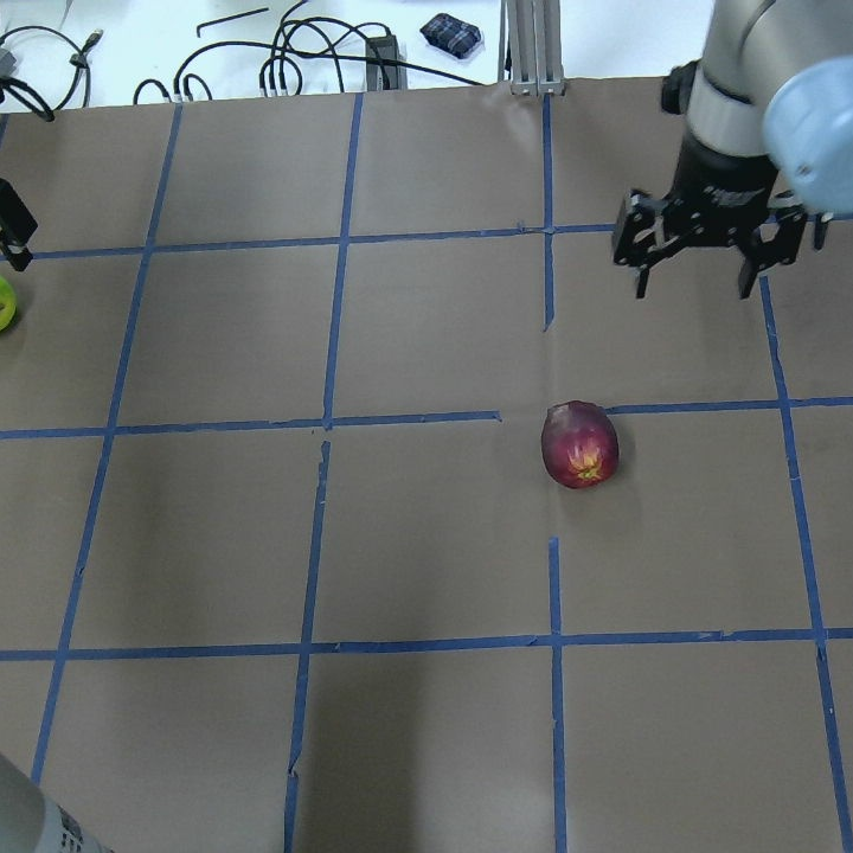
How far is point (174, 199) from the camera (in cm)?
103.6
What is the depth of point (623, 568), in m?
0.809
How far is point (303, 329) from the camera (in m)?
0.945
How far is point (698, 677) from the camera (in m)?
0.767
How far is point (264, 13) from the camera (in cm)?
128.0
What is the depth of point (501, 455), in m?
0.866
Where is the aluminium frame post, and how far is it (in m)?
(530, 47), 0.999 m
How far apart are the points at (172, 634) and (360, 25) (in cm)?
91.1
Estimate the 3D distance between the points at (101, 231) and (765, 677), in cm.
92.5
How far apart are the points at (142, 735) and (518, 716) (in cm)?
35.1
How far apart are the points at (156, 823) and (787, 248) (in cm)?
74.0
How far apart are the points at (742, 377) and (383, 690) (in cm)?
48.6
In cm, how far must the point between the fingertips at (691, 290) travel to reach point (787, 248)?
9.3
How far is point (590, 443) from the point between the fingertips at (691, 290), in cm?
17.1
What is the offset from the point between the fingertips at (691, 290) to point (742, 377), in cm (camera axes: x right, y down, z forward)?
8.5, 6.7, 16.1
